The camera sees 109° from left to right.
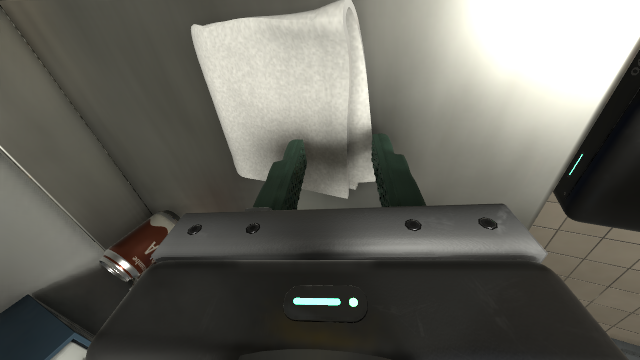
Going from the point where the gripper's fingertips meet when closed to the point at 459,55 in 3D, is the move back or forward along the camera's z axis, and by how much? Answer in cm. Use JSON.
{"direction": "back", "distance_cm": 2.5}

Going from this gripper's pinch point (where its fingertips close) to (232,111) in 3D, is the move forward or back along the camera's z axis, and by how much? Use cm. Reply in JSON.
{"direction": "forward", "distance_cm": 4.6}

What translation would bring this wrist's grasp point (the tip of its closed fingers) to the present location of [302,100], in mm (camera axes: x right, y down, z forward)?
(-26, -39, 12)

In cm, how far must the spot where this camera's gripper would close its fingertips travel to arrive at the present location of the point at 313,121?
3.6

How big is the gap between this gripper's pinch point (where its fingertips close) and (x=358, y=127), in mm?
27

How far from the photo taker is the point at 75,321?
42.1 cm

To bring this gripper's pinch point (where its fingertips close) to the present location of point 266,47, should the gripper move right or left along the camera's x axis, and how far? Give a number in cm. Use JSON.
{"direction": "left", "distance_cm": 5.0}

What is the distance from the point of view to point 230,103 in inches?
8.04

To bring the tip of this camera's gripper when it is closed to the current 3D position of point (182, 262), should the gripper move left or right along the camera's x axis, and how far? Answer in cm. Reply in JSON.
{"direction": "left", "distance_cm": 5.3}

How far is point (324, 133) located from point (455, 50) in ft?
0.322

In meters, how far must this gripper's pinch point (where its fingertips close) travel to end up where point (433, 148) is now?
0.075

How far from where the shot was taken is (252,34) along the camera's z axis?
15.6cm

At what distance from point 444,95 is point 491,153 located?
54mm

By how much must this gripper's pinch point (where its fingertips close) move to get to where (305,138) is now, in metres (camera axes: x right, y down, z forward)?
(-0.025, -0.013, 0.031)

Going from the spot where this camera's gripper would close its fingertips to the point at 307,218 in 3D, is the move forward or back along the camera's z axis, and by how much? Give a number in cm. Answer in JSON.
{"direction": "back", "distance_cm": 8.6}

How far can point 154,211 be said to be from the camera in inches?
19.12

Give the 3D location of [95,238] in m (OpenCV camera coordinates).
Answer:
(-0.402, 0.105, 0.412)

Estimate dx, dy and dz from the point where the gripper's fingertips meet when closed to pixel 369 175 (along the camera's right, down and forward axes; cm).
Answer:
(3.0, 1.8, 3.4)

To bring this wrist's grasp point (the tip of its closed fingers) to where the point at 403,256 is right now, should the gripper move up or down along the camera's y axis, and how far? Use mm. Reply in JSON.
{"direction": "down", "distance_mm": 42}

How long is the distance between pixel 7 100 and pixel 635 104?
2.462 feet
